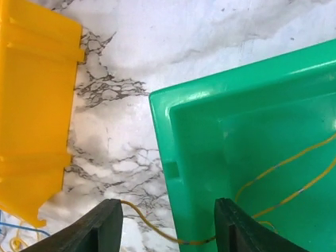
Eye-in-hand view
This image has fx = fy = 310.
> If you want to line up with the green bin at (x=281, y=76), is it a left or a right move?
right
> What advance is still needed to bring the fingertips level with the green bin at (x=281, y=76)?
approximately 0.023 m
